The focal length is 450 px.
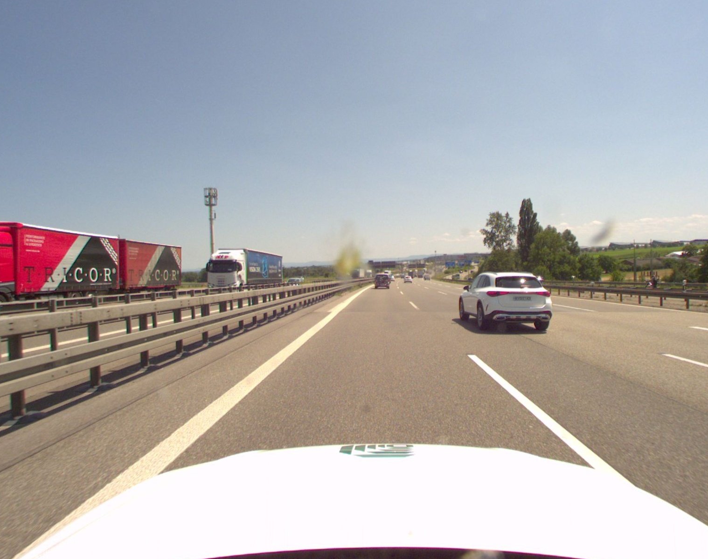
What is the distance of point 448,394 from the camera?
569 centimetres

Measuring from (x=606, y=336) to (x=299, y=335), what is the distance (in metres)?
7.67

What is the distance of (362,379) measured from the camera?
21.7 ft

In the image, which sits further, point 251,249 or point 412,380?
point 251,249

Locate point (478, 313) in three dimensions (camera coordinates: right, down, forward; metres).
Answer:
(3.64, 0.97, 13.05)

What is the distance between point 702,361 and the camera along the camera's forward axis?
25.1 ft

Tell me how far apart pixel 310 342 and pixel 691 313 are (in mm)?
16198

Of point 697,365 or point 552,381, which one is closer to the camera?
point 552,381

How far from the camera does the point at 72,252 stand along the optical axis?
80.6 feet

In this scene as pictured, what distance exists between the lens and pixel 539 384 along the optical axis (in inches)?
244

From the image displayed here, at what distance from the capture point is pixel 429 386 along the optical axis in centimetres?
614

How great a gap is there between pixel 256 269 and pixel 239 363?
119 feet

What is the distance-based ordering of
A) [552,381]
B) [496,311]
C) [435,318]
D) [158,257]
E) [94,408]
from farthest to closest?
[158,257]
[435,318]
[496,311]
[552,381]
[94,408]

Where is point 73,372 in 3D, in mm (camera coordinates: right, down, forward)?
(-3265, 1077, 5437)

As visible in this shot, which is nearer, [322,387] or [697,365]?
[322,387]

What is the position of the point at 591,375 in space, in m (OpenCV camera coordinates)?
(3.57, 1.43, 6.67)

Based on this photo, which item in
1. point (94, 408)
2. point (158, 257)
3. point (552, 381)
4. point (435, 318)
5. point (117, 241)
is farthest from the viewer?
point (158, 257)

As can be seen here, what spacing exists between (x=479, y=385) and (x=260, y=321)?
35.1 feet

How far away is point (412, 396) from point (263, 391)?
1.97m

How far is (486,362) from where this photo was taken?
7839mm

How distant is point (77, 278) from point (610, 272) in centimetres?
6568

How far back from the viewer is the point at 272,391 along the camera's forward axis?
20.0ft

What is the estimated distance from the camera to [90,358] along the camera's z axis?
18.8 ft
